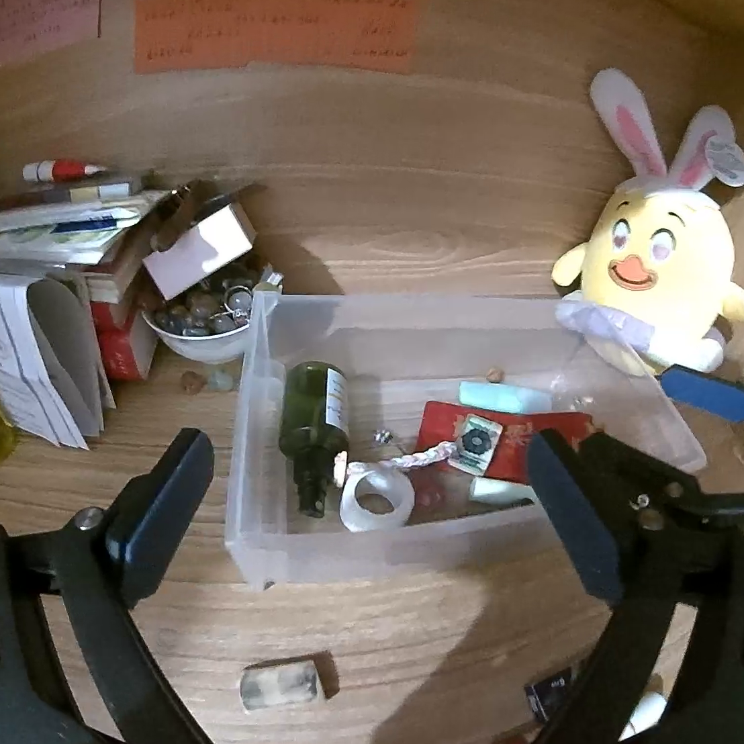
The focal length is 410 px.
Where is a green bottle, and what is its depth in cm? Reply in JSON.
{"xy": [316, 405], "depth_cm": 22.5}
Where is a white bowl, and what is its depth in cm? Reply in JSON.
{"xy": [215, 347], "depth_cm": 26.5}
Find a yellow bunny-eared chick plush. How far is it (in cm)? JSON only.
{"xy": [656, 259], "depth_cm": 27.3}
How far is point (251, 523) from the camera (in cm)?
14.6
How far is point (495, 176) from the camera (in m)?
0.339
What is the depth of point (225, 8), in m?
0.218
